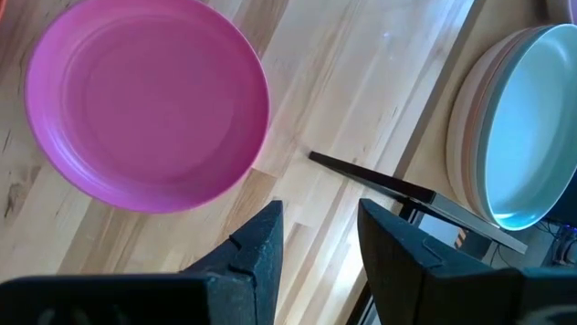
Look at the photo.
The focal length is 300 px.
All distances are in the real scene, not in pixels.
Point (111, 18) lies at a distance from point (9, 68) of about 8.5 cm.
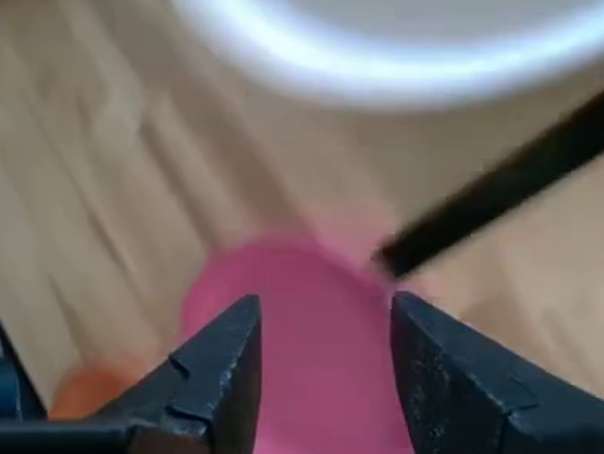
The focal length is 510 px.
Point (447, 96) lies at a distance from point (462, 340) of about 23.4 cm.
